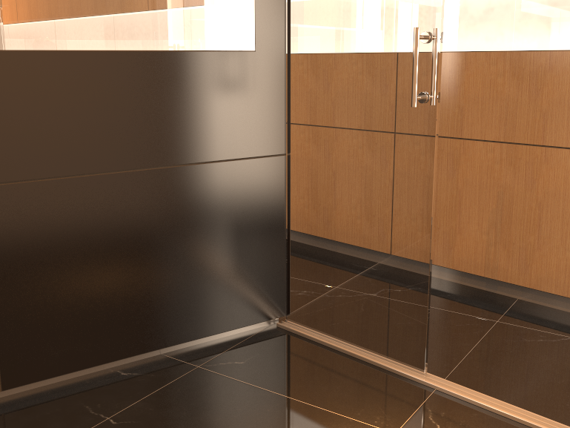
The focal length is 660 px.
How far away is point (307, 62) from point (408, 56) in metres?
0.57

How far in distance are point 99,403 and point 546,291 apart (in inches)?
98.9

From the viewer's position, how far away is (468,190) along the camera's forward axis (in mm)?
4026

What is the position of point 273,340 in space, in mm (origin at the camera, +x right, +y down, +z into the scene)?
(-58, 647, 3393)

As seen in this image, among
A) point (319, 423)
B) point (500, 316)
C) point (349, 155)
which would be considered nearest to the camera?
point (319, 423)

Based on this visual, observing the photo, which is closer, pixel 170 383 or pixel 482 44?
pixel 170 383

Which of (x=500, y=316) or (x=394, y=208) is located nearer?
(x=394, y=208)

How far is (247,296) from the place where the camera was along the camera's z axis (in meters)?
3.39

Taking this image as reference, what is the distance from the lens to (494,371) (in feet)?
10.1

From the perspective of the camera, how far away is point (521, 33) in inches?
143

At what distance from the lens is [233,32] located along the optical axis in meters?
3.06

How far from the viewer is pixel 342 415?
2688 mm

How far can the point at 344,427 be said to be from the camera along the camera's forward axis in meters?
2.60

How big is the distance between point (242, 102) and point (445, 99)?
1.48 metres

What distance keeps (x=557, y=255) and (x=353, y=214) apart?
1355 millimetres

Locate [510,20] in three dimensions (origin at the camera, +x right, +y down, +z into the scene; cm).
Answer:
(125, -108, 367)

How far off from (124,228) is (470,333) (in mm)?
1863

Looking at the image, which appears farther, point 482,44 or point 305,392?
point 482,44

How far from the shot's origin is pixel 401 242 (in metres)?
2.95

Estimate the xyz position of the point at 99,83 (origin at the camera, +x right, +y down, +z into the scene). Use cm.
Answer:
(-78, -55, 274)

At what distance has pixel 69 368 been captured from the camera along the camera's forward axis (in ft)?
9.54

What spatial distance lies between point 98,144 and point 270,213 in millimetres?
974

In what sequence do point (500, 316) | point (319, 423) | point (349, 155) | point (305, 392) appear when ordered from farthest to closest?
point (500, 316)
point (349, 155)
point (305, 392)
point (319, 423)
